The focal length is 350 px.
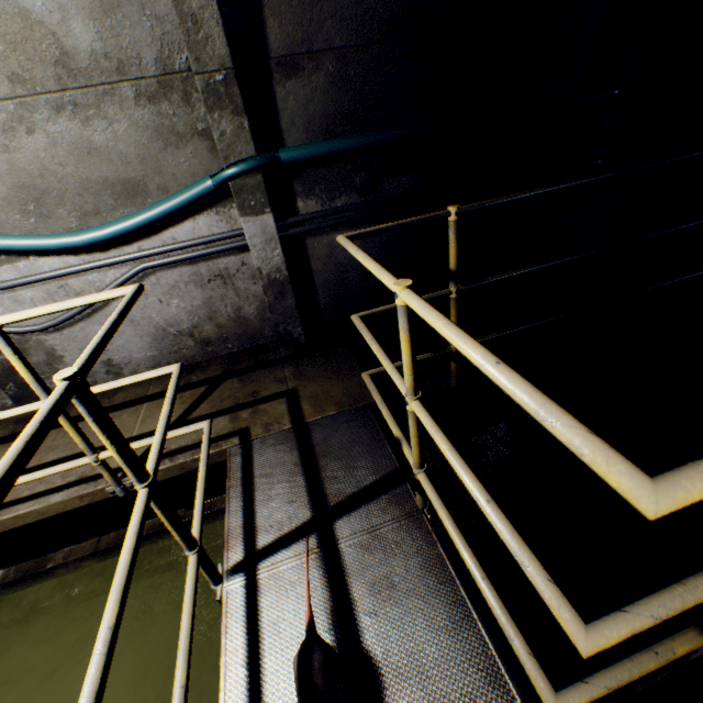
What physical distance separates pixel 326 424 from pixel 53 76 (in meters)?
2.88

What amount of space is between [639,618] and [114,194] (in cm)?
361

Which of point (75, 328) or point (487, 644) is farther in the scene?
point (75, 328)

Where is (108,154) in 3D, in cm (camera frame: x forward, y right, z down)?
(257, -178, -144)

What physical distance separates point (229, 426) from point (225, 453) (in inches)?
8.8

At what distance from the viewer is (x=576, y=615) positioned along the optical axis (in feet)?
2.59

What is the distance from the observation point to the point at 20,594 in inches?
107

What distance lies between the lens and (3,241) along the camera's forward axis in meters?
2.55

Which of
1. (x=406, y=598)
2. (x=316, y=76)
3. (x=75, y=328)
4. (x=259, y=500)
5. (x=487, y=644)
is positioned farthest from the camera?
(x=75, y=328)

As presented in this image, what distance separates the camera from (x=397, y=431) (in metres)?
1.97

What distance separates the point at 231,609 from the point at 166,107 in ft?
10.4

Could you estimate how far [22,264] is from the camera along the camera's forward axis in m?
2.78

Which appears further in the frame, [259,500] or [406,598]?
[259,500]

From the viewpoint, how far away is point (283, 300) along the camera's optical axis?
3.30 m

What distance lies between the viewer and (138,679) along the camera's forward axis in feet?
7.38

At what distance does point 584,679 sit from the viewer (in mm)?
1030

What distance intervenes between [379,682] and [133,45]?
3.67 meters

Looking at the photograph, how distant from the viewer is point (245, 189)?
9.04ft

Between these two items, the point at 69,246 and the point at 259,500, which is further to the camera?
the point at 69,246

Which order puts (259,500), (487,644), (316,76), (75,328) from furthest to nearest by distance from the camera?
(75,328)
(316,76)
(259,500)
(487,644)

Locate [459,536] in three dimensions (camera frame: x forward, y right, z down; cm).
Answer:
(143, 44, 75)

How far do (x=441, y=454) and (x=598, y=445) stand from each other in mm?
2771

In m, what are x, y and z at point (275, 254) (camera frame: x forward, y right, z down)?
(3.07, -0.67, -0.85)
